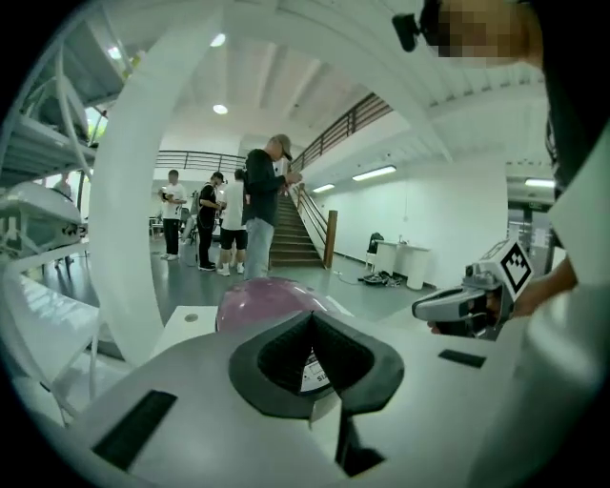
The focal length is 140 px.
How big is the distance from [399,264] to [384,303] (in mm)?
1475

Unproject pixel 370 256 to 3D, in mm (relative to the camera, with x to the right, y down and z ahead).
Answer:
(1427, 338, 3169)

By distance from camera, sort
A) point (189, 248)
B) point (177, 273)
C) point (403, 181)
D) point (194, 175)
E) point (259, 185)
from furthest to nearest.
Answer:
1. point (194, 175)
2. point (189, 248)
3. point (403, 181)
4. point (177, 273)
5. point (259, 185)

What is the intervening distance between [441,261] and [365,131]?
2755mm

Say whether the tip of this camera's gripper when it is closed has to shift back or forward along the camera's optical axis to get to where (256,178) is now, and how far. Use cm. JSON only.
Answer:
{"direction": "forward", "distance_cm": 86.4}

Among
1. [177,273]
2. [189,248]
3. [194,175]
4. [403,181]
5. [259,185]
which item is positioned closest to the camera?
[259,185]

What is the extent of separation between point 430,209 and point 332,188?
11.650ft

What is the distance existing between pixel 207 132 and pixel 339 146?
5406 mm

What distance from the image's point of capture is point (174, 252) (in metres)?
2.320

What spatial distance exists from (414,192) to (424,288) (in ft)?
6.428

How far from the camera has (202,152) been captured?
170.35 inches

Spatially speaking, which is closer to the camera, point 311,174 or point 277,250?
point 277,250

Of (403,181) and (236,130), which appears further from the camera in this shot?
(236,130)

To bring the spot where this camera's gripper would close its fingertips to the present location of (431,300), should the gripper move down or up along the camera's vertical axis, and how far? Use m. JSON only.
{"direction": "down", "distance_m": 0.033}

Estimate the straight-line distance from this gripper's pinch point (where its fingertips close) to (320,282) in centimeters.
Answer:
230.5

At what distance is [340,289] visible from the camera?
6.951 ft

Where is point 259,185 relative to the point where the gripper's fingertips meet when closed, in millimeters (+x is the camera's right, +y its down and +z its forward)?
(-370, -476, 883)

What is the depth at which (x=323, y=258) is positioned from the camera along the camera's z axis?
10.657 ft

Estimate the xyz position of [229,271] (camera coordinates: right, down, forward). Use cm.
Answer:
(-137.7, 50.2, 228.5)

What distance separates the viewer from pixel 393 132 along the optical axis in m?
1.644

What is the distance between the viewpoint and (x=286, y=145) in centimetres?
112.9

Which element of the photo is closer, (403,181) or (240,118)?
(403,181)

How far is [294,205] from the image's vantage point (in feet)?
16.717

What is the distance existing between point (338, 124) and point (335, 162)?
1.469 m

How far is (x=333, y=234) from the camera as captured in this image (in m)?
3.125

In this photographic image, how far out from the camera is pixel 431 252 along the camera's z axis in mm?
2239

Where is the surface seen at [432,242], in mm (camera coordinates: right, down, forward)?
(2334, 5, 2227)
